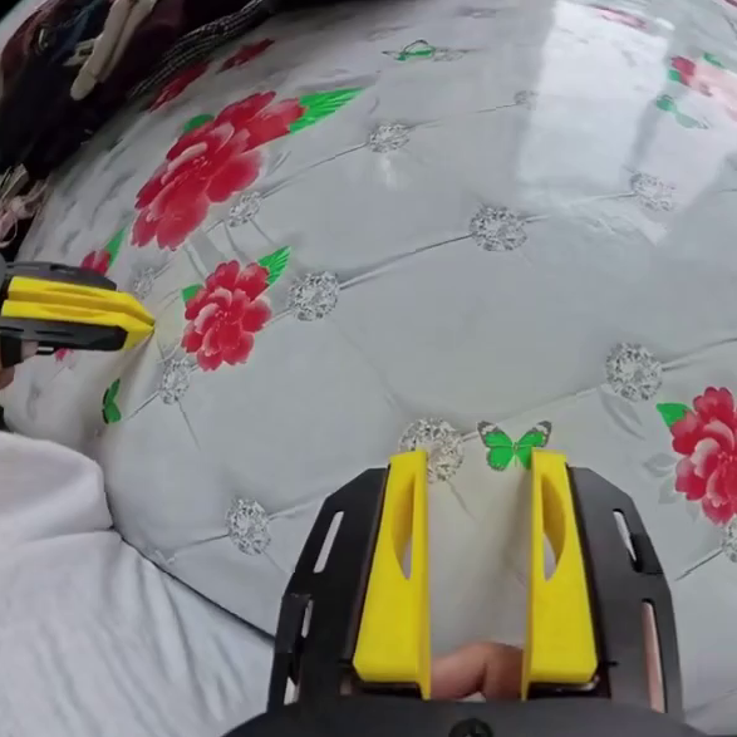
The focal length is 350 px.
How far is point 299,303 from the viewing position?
0.691ft

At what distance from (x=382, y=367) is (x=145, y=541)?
0.200 m

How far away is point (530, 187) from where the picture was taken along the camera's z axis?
0.622 feet

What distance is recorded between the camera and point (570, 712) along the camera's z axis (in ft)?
0.093

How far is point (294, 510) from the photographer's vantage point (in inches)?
6.95

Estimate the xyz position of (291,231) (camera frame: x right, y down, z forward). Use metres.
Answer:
(-0.052, -0.089, 0.229)

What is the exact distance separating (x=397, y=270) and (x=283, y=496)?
135 millimetres

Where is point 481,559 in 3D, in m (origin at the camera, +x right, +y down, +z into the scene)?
(0.051, 0.088, 0.142)

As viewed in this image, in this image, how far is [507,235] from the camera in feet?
0.606

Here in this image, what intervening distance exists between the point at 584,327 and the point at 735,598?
0.569 feet

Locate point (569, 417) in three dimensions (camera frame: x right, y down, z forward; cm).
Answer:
(9.5, 2.0, 14.9)

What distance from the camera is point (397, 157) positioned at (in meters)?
0.224

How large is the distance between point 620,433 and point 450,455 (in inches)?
3.40

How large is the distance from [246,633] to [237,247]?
242 millimetres

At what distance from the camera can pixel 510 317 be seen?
171mm

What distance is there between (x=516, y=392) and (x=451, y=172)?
0.476ft

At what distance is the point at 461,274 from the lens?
0.186 meters

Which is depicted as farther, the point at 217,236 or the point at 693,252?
the point at 217,236

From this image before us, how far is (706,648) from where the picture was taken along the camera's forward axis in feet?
0.273

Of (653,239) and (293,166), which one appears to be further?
(293,166)
